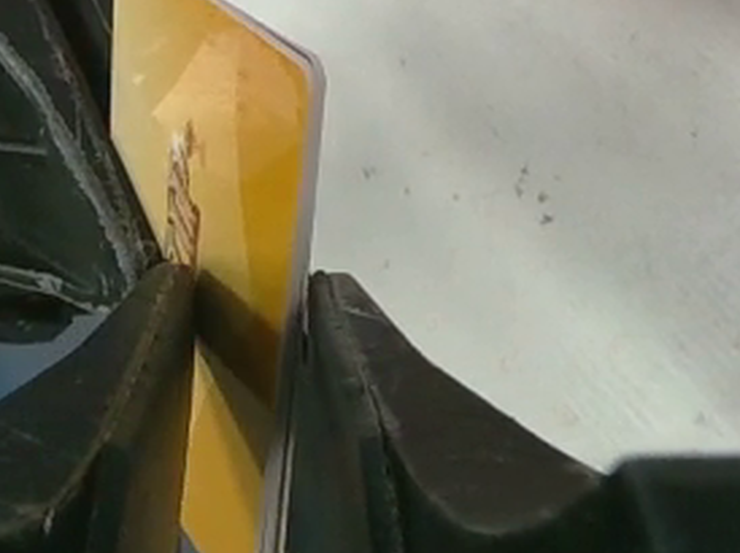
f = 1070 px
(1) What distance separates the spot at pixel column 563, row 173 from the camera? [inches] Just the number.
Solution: 14.1
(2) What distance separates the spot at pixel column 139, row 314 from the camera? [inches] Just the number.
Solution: 4.7
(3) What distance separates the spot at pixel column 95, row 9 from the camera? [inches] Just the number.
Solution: 7.1
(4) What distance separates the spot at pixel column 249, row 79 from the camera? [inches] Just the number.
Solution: 4.9
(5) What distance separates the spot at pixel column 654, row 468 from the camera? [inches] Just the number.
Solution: 1.4
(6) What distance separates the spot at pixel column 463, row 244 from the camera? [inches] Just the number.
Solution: 15.8
